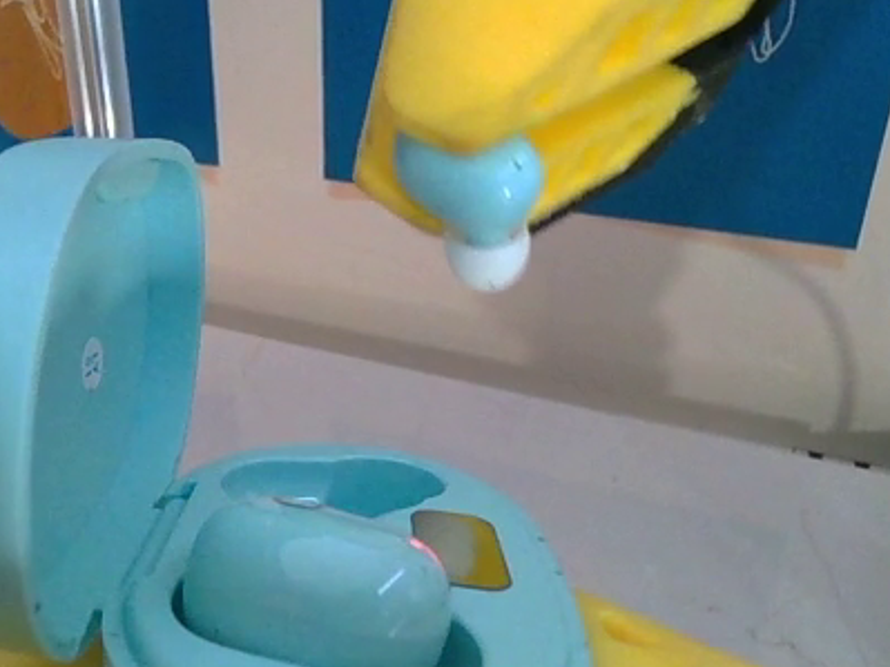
How much does the blue earbud @ x=306, y=583 measure along its longest side? ~2.0 centimeters
Measure the width of the blue earbud @ x=306, y=583 from the image. ~1.2 centimeters
distance from camera to the lid @ x=14, y=583? ~5.6 centimeters
Report the depth value at the blue earbud @ x=306, y=583. ~6.3 centimeters
